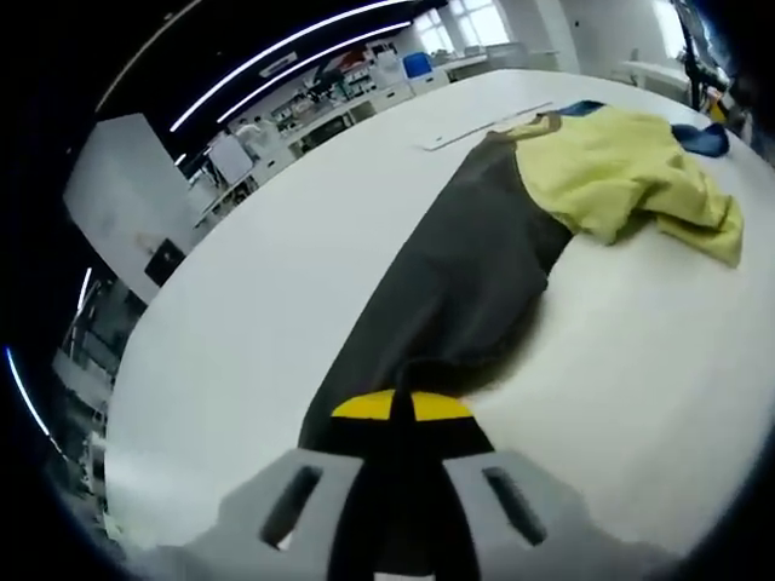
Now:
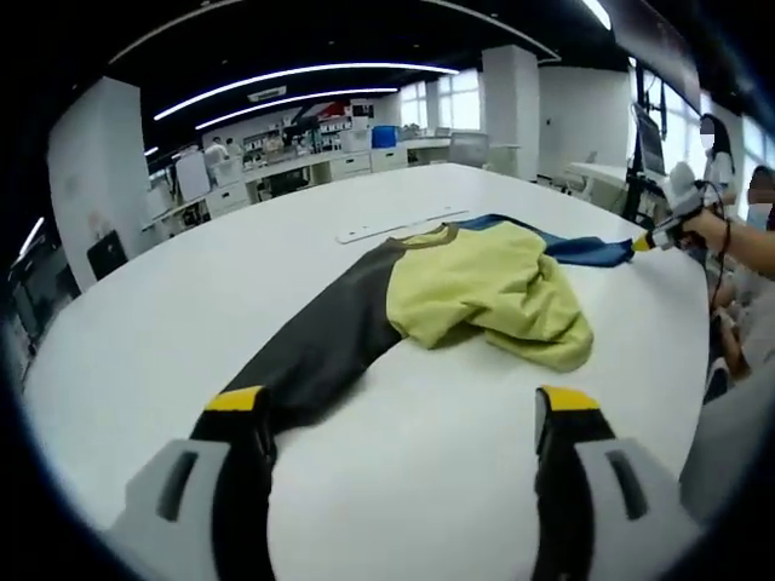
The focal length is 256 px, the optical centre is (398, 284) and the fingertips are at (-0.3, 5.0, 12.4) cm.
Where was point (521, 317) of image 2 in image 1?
[696, 194]
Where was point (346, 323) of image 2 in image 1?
[497, 223]
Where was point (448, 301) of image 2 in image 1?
[615, 180]
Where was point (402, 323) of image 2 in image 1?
[570, 213]
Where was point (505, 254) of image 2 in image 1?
[636, 129]
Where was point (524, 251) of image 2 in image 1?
[652, 125]
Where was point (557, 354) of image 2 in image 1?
[725, 244]
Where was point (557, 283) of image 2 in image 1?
[695, 166]
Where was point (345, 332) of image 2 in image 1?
[498, 236]
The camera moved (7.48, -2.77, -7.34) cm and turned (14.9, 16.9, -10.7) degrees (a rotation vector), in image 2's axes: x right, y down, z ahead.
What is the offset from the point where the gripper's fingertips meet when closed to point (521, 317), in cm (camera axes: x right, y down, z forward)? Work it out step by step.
Same point in image 1: (696, 194)
Lens distortion: too large to triangulate
Depth ≈ 21.0 cm
Right of the camera ≈ 11.1 cm
Down from the camera ≈ 3.0 cm
From the fingertips = (right, down, depth) − fingertips = (11.1, 3.0, 21.0) − (-0.3, 5.0, 12.4) = (11.4, -2.0, 8.6) cm
If I closed now, would that point be between the fingertips? no
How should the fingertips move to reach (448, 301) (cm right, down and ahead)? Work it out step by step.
Same point in image 1: (615, 180)
Lens distortion: too large to triangulate
Depth ≈ 25.3 cm
Right of the camera = (x − centre x) × depth / focal length = (448 − 398) × 25.3 / 256 = 4.9 cm
Down from the camera = (y − centre y) × depth / focal length = (301 − 284) × 25.3 / 256 = 1.7 cm
From the fingertips = (right, down, depth) − fingertips = (4.9, 1.7, 25.3) − (-0.3, 5.0, 12.4) = (5.2, -3.3, 12.9) cm
If I closed now, would that point be between the fingertips? no
